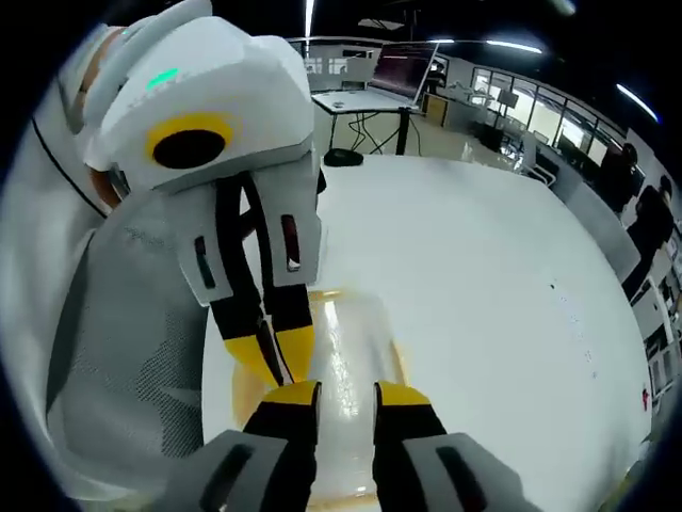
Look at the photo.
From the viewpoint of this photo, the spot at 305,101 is 0.061 meters away.
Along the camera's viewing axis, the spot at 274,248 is 0.105 meters out.
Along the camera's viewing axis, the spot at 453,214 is 0.402 meters out.
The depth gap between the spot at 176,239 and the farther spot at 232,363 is 0.128 meters.
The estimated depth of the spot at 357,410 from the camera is 0.196 meters.
